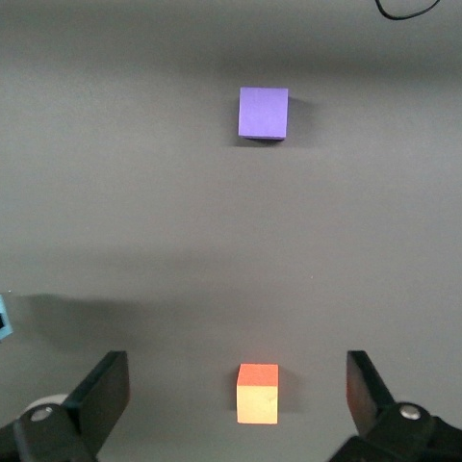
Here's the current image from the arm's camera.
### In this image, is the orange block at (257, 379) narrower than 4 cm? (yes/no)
no

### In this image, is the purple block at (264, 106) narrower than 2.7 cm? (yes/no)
no

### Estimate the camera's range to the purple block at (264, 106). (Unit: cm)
47.5 cm

